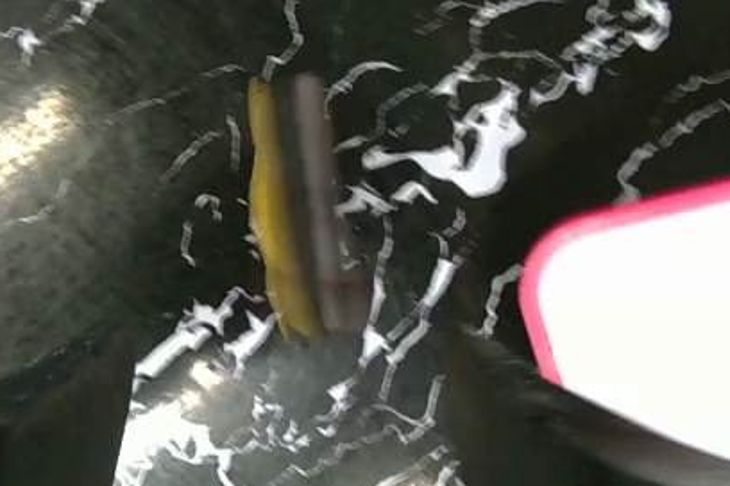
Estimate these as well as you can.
Distance between end-effector fingertips and the small yellow-and-grey eraser located at (299, 206)? Roughly is fine.

Approximately 8 centimeters

